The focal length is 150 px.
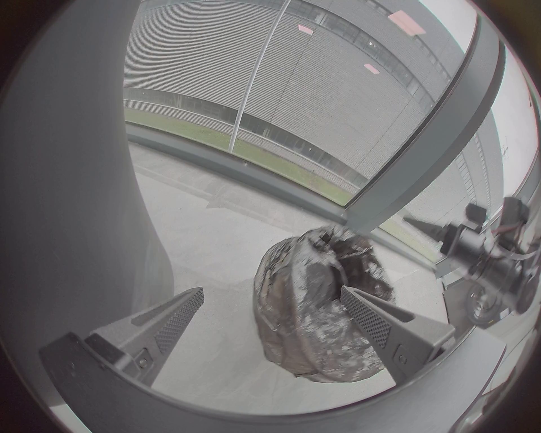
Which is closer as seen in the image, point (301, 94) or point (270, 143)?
point (301, 94)

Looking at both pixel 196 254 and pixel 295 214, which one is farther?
pixel 295 214

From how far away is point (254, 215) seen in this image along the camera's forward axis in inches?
19.56

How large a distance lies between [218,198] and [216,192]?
25 millimetres

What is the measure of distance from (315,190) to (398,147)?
1.305 feet

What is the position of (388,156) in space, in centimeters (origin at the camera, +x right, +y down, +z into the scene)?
(47.5, -24.4, 46.2)

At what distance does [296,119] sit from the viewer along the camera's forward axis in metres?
0.443

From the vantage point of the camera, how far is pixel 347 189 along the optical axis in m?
0.613

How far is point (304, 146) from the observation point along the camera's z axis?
508mm

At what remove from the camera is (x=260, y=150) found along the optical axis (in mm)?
544

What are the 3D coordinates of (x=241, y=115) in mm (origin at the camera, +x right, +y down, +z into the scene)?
(-101, -361, 452)

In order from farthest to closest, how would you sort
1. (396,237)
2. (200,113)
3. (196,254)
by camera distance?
(396,237) > (200,113) > (196,254)

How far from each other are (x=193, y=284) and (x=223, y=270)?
83 millimetres

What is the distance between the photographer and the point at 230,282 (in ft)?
1.110

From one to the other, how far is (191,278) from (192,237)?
0.111 m

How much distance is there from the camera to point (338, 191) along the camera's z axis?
24.62 inches

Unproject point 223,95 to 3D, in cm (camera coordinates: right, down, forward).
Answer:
(-16.3, -42.6, 40.6)

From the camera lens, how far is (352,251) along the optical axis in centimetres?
24.2

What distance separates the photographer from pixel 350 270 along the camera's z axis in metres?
0.263

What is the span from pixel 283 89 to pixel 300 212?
45.6 centimetres

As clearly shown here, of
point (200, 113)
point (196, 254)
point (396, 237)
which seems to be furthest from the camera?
point (396, 237)

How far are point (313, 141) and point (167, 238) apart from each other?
0.564 meters
